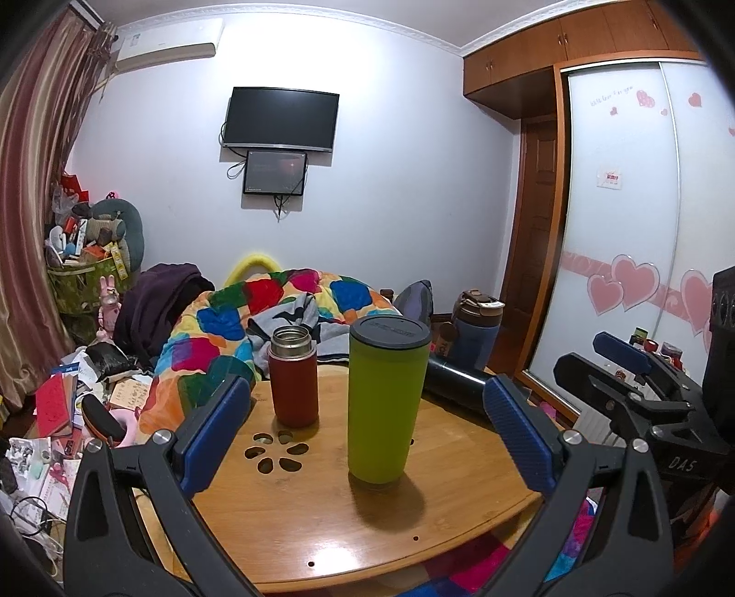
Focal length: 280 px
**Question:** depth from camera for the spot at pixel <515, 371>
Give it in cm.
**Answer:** The spot at pixel <515, 371> sits about 163 cm away.

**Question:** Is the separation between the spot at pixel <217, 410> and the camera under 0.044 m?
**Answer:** Nope.

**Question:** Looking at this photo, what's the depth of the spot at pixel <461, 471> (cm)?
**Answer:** 27 cm, roughly.

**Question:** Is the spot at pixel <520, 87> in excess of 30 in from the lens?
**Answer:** Yep.

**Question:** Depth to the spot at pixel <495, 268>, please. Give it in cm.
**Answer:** The spot at pixel <495, 268> sits about 260 cm away.

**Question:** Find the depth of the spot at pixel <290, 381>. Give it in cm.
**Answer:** It's about 31 cm away.

